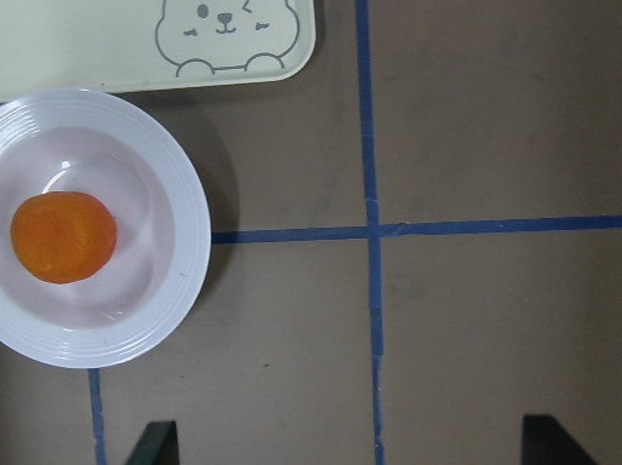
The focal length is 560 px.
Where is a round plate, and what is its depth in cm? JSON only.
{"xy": [66, 139], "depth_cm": 45.1}
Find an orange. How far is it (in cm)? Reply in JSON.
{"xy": [63, 230], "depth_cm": 40.6}
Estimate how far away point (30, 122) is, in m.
0.44
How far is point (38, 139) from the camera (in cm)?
45.0
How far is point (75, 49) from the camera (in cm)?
46.0
